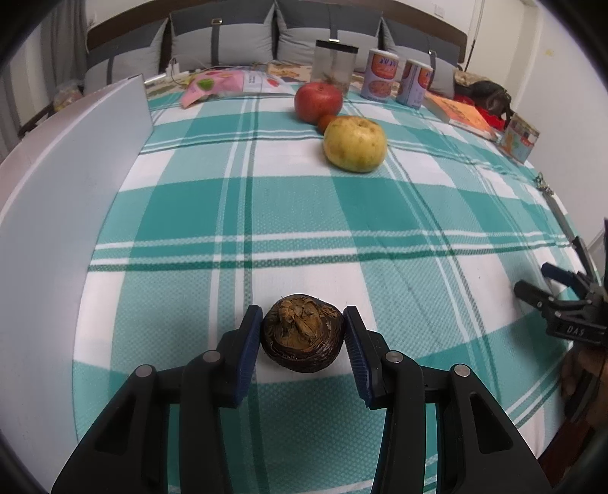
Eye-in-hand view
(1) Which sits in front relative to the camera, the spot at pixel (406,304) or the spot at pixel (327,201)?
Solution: spot at pixel (406,304)
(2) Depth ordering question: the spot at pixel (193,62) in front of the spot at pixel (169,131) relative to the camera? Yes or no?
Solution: No.
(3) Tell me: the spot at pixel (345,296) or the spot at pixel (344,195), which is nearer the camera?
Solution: spot at pixel (345,296)
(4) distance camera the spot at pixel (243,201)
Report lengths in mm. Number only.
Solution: 193
